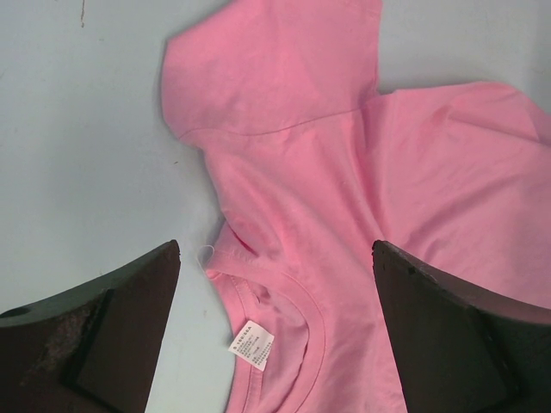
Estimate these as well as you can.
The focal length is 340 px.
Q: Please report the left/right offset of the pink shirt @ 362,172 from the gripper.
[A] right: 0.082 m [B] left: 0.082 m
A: [A]
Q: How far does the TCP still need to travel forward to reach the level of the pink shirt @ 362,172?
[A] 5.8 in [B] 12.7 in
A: [A]
